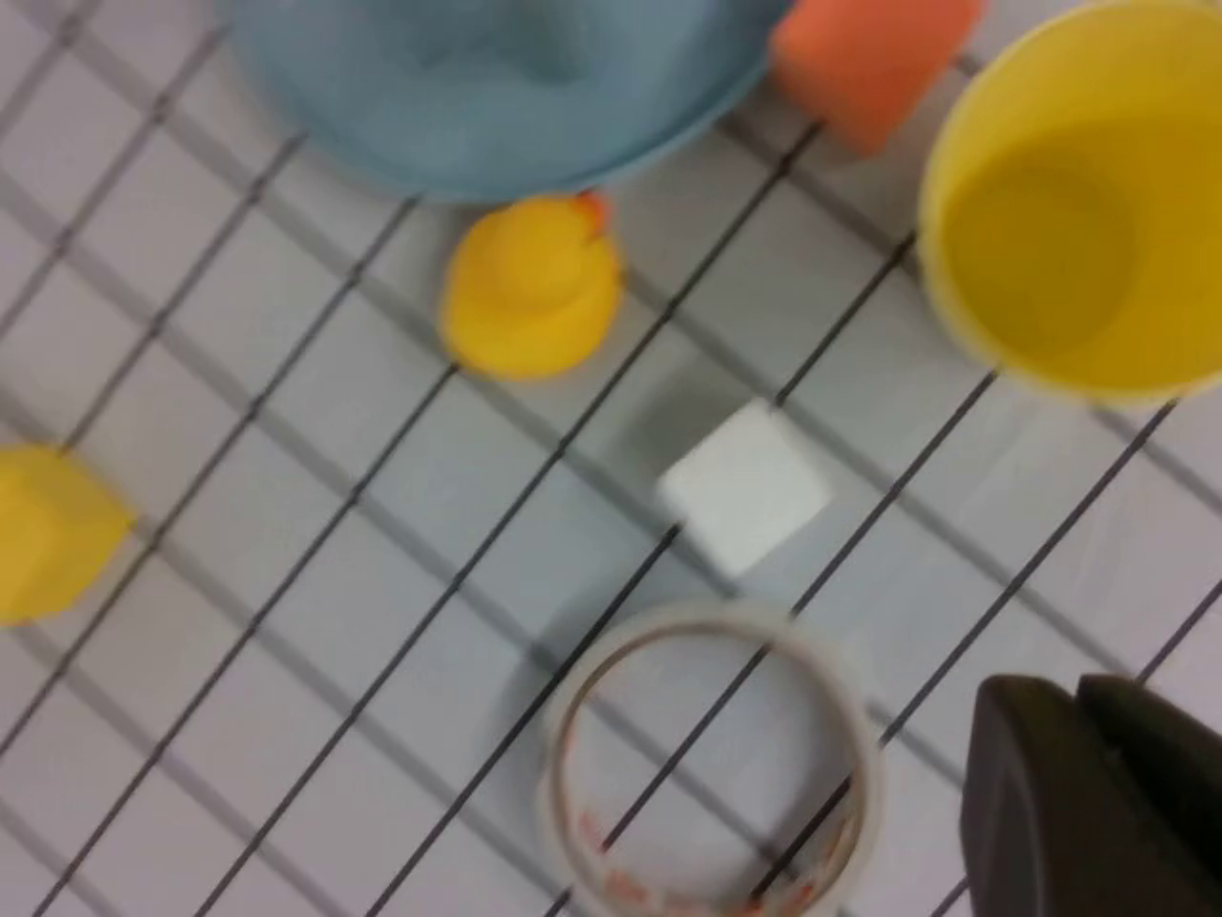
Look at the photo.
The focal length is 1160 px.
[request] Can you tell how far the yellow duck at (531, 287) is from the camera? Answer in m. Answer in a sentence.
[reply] The yellow duck at (531, 287) is at a depth of 0.306 m.
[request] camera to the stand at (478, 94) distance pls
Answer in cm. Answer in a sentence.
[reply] The stand at (478, 94) is at a depth of 34.0 cm.
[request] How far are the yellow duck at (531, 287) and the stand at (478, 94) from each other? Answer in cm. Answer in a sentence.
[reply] The yellow duck at (531, 287) and the stand at (478, 94) are 7.3 cm apart.
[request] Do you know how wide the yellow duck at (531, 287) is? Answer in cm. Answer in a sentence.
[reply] For the yellow duck at (531, 287), the width is 5.0 cm.
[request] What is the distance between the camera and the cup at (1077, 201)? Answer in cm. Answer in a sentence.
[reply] From the lens, the cup at (1077, 201) is about 31.1 cm away.
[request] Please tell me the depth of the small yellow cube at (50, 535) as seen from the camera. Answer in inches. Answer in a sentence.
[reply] Looking through the camera, the small yellow cube at (50, 535) is about 12.7 in away.
